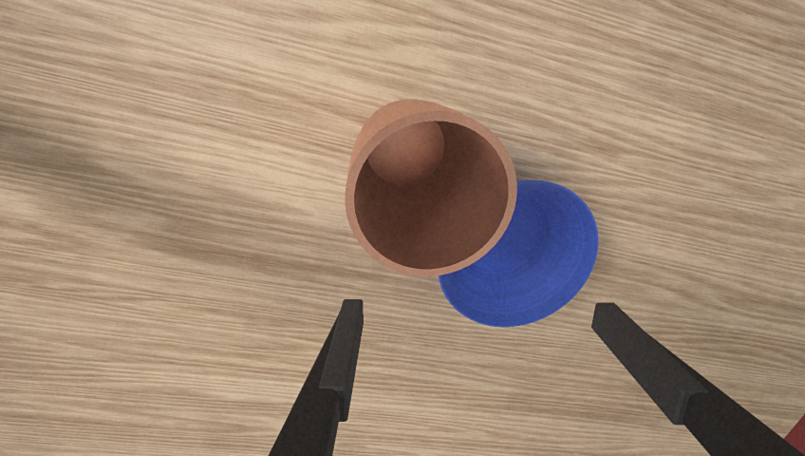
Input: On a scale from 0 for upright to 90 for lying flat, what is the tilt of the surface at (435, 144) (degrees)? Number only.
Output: 90
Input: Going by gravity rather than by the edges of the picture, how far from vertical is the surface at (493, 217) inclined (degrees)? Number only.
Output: 0
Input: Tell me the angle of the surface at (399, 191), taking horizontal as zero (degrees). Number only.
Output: 83
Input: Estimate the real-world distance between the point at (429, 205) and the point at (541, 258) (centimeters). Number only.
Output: 14.8
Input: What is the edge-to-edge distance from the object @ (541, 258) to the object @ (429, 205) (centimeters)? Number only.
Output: 1.4
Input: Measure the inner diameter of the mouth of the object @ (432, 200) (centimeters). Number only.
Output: 8.4
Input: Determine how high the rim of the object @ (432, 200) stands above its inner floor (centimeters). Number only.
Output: 14.1
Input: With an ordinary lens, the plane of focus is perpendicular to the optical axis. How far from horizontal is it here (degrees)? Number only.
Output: 24
